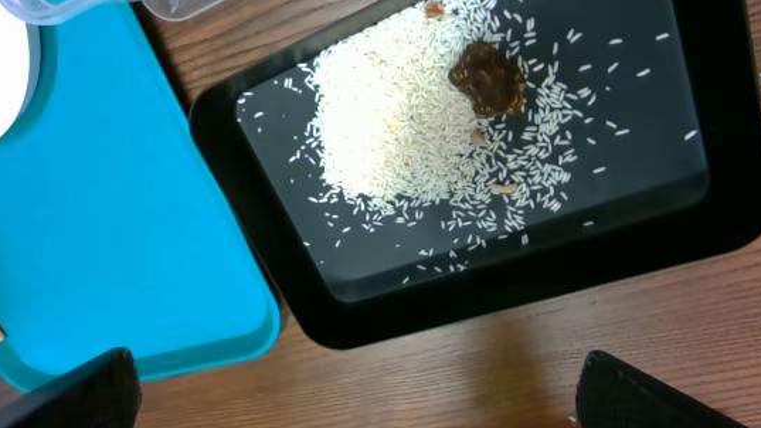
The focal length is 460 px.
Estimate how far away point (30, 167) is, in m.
0.340
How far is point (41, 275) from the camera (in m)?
0.383
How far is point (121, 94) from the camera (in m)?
0.303
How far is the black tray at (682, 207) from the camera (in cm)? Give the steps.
Actual span ~ 28.4 cm
Edges: (229, 197), (752, 65)
Span in pixels = sqrt((752 - 229)**2 + (197 - 65)**2) = 539 px
Depth = focal length * actual span / span in pixels = 460 * 28.4 / 539 = 24.2 cm
